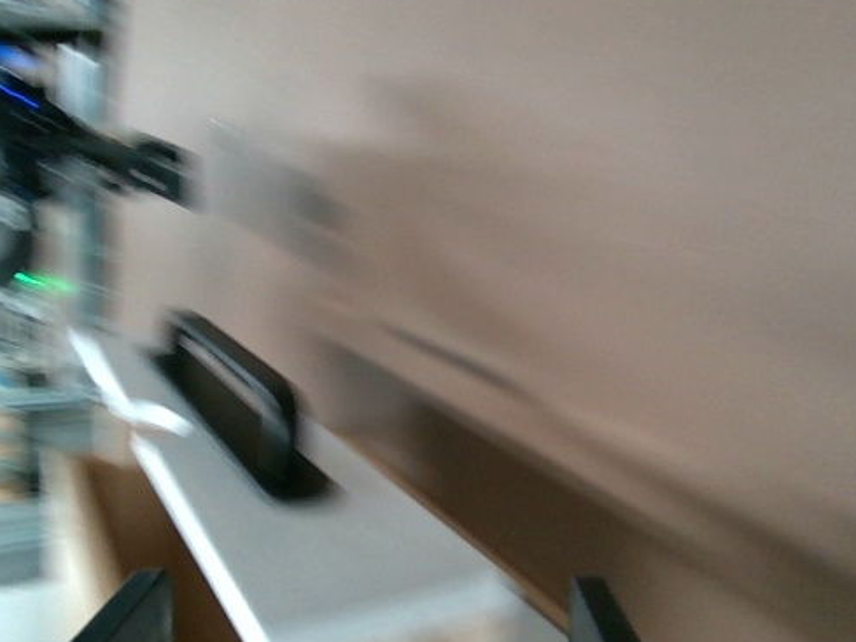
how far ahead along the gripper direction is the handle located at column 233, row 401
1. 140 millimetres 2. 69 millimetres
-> 1
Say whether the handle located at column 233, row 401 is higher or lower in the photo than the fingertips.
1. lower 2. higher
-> 2
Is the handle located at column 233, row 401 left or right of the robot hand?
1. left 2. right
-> 1
